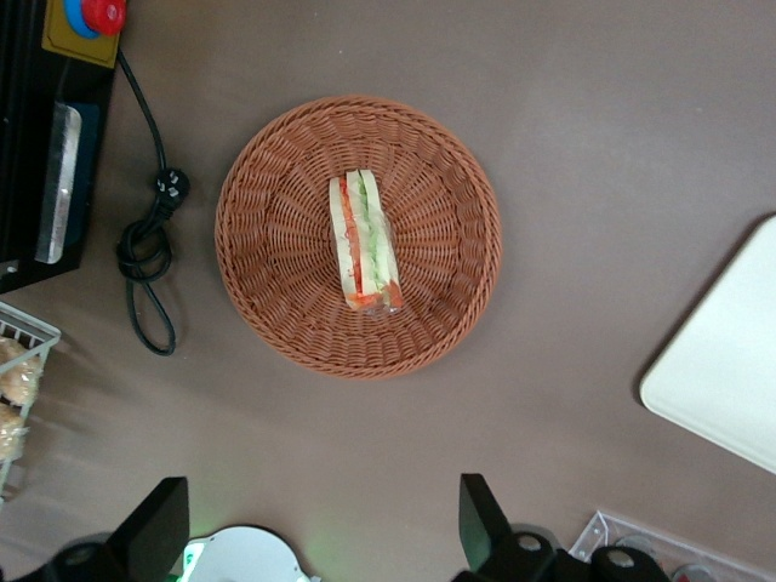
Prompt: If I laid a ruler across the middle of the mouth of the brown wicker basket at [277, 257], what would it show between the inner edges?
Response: about 27.3 centimetres

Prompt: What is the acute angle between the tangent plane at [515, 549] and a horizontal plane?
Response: about 79 degrees

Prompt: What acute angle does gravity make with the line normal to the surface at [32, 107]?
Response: about 85 degrees

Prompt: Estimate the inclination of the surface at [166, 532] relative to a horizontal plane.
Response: about 79 degrees

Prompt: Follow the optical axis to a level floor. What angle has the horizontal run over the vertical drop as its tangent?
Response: about 17 degrees

